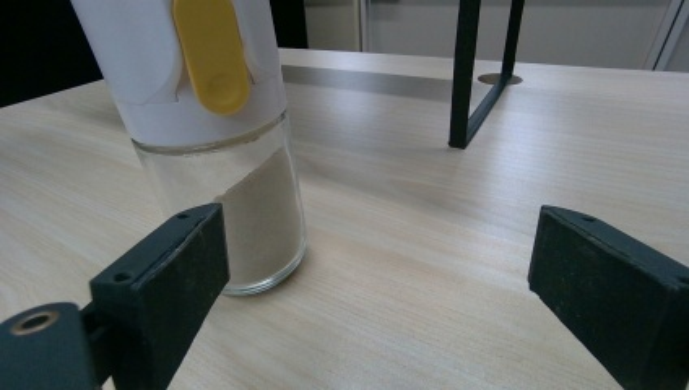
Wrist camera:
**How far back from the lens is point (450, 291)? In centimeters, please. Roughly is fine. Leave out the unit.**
17

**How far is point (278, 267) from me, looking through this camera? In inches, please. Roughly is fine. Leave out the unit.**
6

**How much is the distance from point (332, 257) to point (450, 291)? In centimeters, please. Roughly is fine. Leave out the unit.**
6

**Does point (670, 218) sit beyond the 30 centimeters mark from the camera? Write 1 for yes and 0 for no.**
0

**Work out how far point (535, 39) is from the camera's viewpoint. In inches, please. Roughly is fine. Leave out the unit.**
48

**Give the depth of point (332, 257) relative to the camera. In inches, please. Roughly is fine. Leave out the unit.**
8

